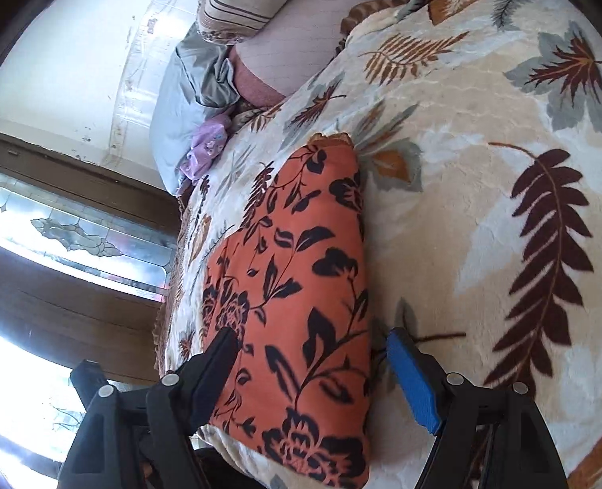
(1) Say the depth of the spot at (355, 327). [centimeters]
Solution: 13 centimeters.
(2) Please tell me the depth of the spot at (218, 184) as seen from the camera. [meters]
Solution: 0.63 meters.
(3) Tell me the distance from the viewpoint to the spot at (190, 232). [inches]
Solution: 29 inches.
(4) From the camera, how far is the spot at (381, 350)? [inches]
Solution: 6 inches.
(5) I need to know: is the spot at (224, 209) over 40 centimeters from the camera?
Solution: Yes.
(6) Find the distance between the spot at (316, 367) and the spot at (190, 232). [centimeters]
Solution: 72 centimeters.
